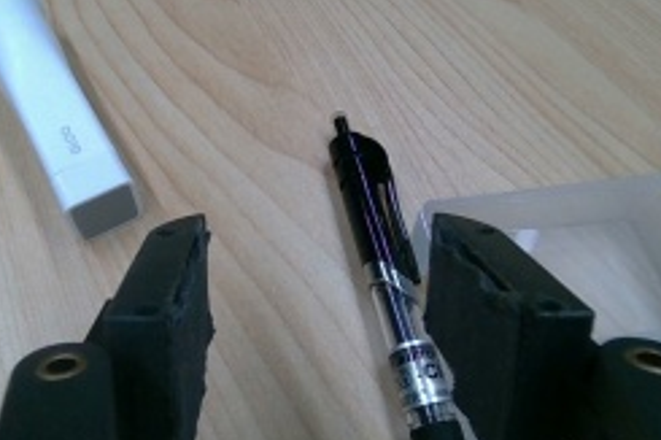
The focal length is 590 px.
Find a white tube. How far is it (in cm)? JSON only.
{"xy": [6, 22], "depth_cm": 17.9}
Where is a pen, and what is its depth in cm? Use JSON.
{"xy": [360, 157], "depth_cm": 17.2}
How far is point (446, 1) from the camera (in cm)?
22.3
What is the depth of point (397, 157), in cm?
18.4
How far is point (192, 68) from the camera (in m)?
0.203
